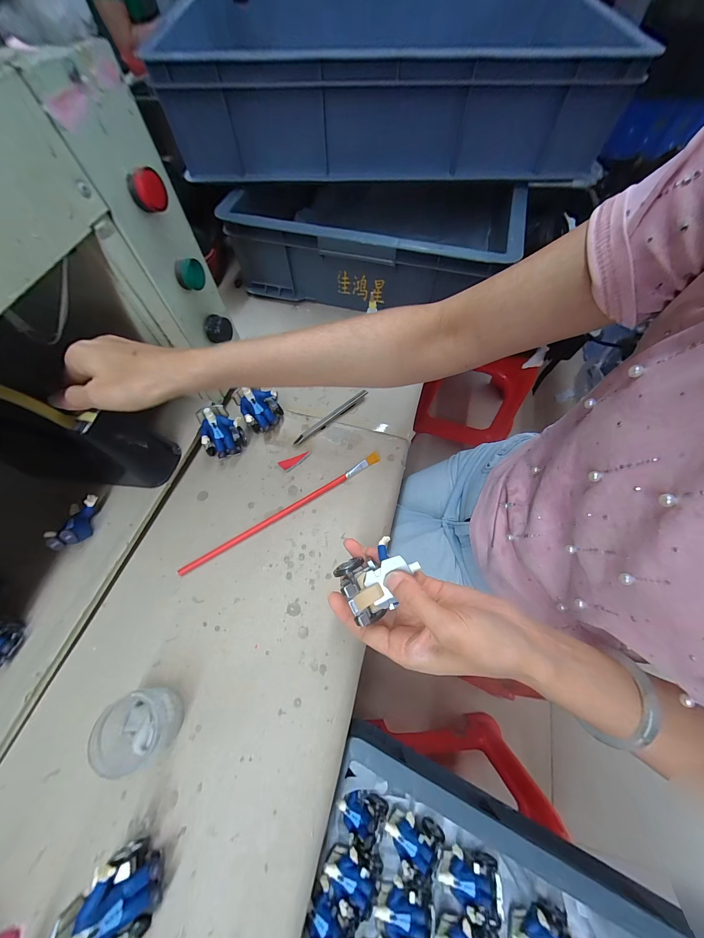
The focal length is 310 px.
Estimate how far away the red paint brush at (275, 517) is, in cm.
36.5
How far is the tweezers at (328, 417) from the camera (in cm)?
41.5
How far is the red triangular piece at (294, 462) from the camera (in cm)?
38.8
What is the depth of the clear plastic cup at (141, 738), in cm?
26.3
